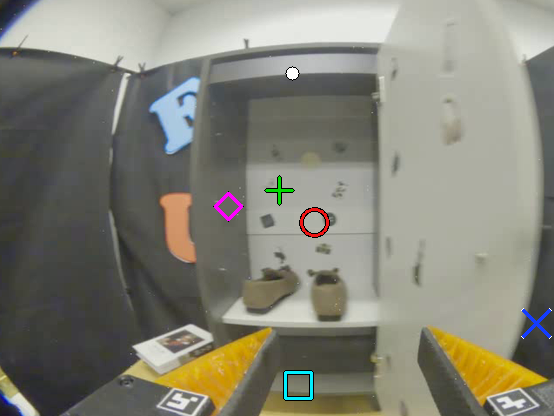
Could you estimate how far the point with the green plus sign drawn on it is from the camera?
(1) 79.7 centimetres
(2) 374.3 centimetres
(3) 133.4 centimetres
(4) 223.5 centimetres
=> (1)
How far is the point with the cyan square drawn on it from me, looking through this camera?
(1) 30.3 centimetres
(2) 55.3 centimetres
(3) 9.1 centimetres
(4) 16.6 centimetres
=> (2)
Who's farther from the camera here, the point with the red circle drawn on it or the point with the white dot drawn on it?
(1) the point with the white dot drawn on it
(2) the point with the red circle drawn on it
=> (2)
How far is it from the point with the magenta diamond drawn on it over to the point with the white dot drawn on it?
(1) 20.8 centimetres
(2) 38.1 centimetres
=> (2)
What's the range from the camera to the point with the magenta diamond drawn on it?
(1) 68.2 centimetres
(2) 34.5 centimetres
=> (1)
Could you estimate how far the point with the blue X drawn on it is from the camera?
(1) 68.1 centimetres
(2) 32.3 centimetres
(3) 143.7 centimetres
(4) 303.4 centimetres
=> (1)
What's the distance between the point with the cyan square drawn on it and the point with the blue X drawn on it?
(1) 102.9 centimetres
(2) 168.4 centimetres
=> (1)
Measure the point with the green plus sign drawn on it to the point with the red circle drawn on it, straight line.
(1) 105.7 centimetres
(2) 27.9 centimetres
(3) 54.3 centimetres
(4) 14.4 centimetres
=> (4)
